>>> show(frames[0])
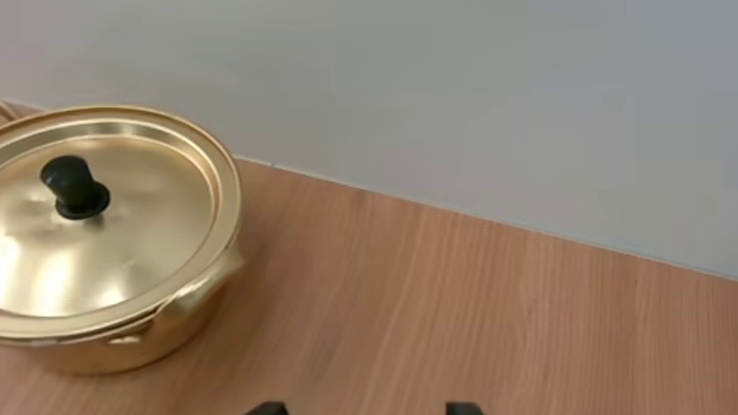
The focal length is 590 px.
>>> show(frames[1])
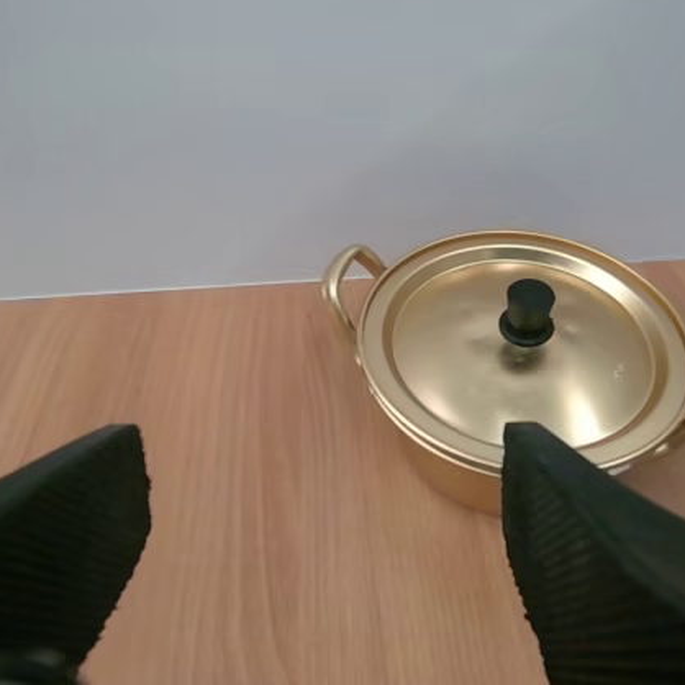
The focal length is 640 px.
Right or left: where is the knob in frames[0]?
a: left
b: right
a
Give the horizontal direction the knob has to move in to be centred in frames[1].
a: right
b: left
b
